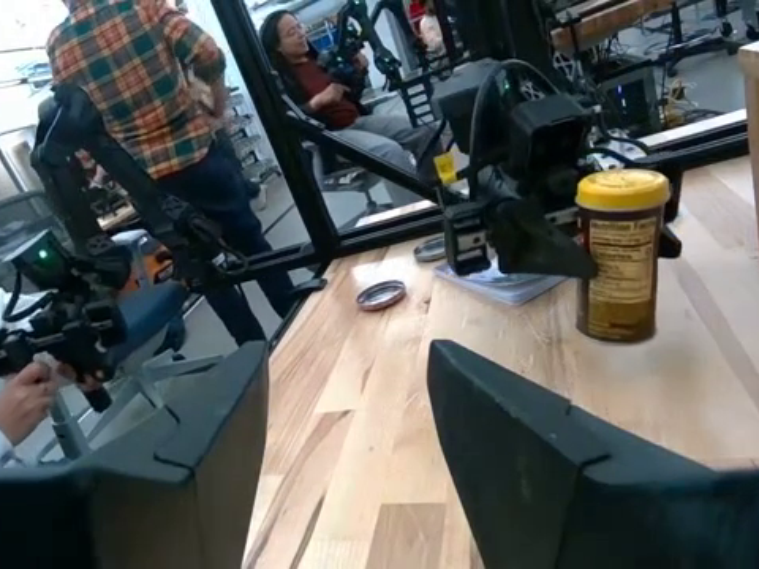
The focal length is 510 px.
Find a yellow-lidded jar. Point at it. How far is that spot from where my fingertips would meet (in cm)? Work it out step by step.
Where the fingertips would meet: at (353, 371), depth ≈ 10.9 cm
Yellow-lidded jar: at (623, 196), depth ≈ 31.1 cm
Ahead = object depth - fingertip depth = 31.1 - 10.9 = 20.2 cm
Right of the fingertips ≈ 18.5 cm
Down from the fingertips ≈ -7.2 cm
Straight-line distance = √(ahead² + right² + down²) = √(20.2² + 18.5² + (-7.2)²) = 28.3 cm
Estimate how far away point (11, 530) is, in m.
0.03
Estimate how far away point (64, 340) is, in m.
0.58
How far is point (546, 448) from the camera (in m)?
0.07
